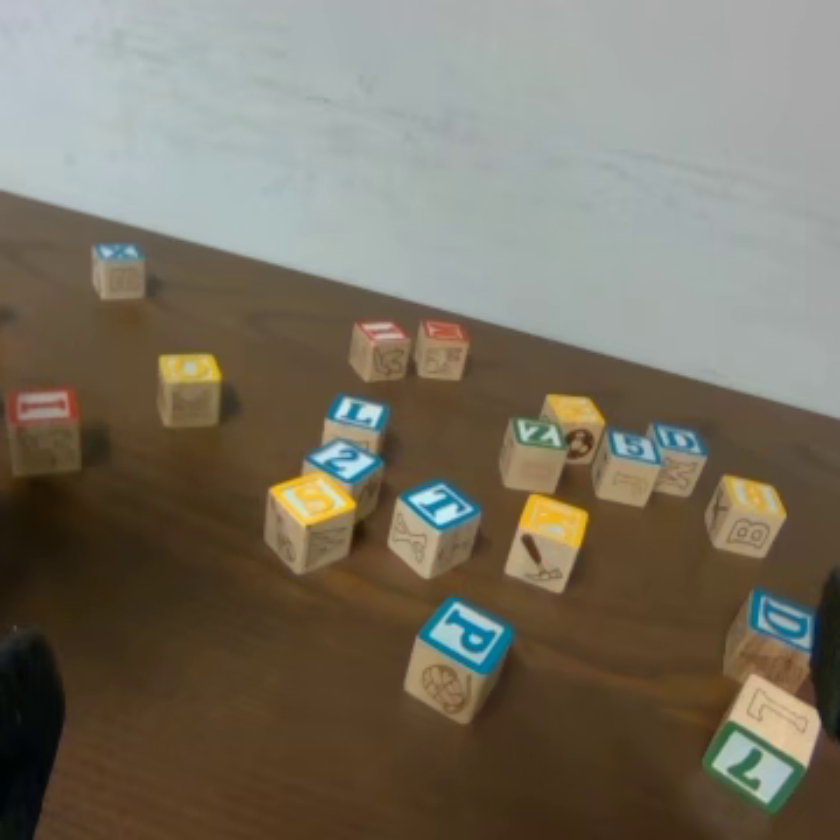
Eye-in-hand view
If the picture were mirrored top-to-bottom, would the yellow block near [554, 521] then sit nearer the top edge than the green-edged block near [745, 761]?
No.
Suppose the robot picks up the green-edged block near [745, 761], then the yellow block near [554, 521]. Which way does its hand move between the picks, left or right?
Left.
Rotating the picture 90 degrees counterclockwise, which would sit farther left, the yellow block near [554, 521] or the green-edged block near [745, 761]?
The yellow block.
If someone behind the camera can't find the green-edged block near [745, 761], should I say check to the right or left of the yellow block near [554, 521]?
Right.
